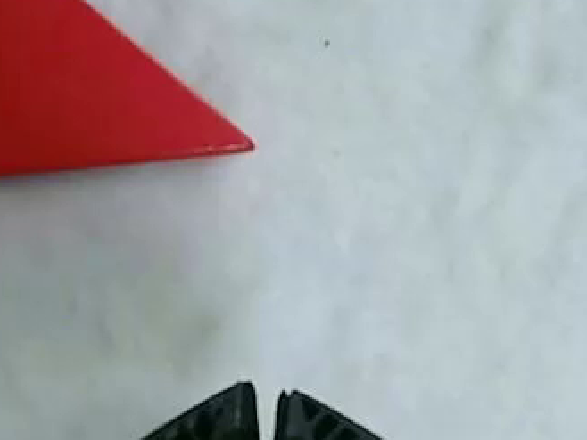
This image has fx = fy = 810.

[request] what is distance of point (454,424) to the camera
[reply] 15.4 cm.
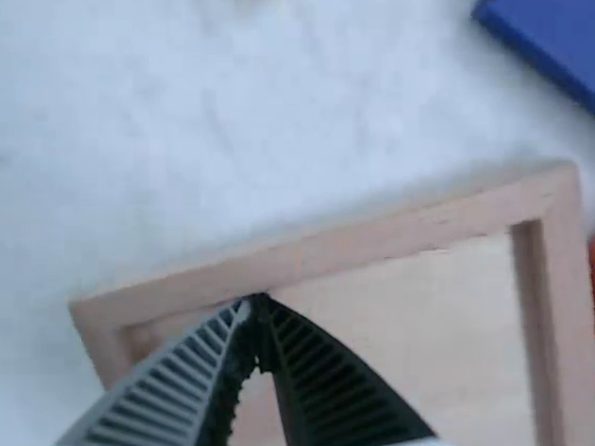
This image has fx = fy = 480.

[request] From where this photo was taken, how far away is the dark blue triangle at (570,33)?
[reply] 9.8 cm.
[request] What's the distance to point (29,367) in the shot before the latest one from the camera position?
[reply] 13.4 cm.
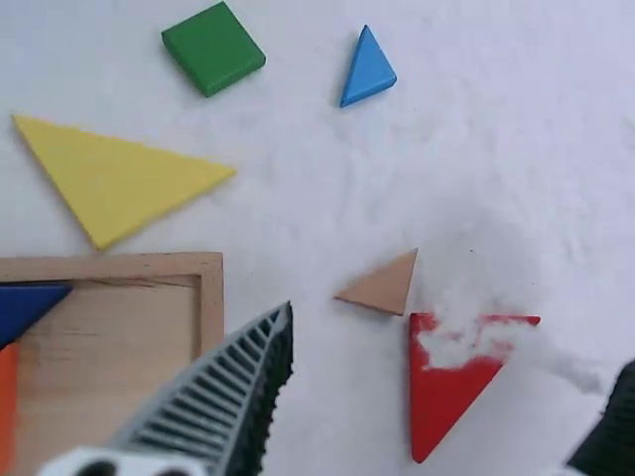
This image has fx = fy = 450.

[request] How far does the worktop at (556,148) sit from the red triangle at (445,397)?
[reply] 13.6 cm.
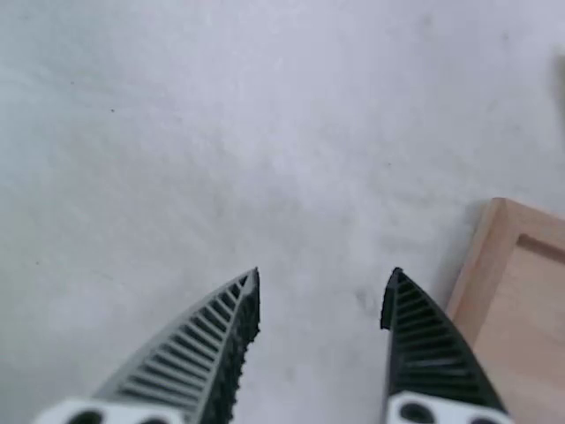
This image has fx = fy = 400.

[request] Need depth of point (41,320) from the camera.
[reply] 14.9 cm.
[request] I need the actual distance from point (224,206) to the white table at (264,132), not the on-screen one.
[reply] 3.0 cm.
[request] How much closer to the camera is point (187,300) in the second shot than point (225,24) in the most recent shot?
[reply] 2.4 cm.
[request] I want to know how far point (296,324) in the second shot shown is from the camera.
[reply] 11.3 cm.
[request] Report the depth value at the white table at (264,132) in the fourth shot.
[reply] 14.2 cm.
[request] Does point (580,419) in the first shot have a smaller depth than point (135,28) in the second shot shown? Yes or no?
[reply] No.
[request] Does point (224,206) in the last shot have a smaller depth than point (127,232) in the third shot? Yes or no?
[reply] Yes.
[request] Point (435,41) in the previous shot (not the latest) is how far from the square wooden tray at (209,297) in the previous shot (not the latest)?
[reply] 16.5 cm.
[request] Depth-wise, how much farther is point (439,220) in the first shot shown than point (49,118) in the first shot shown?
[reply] 2.5 cm.
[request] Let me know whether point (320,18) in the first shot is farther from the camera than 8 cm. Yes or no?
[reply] Yes.
